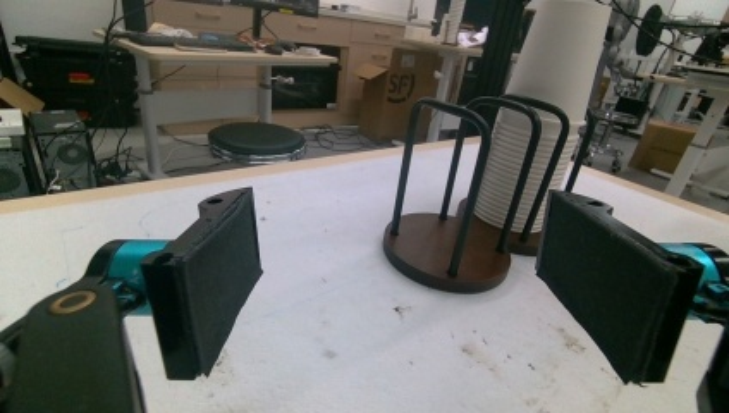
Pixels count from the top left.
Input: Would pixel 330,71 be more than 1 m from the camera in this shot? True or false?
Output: True.
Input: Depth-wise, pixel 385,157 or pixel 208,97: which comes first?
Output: Pixel 385,157.
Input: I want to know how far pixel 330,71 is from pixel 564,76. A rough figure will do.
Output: 2.8 m.
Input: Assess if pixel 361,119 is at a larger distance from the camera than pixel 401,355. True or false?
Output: True.
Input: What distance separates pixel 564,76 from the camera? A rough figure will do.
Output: 0.3 m.
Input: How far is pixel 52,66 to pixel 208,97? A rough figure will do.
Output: 1.0 m.
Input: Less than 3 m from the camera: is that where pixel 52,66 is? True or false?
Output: True.
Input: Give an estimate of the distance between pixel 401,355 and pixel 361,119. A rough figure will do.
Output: 2.9 m.
